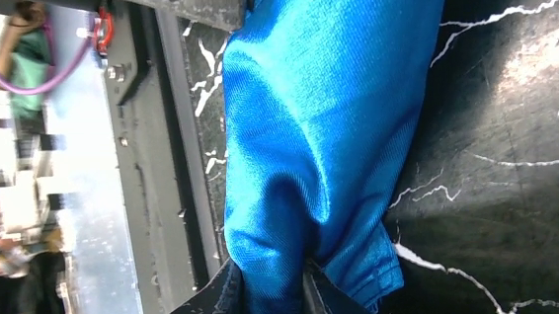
Input: Measure how far the blue cloth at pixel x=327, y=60 is from the gripper's fingertips. (Unit: cm)
Output: 7.9 cm
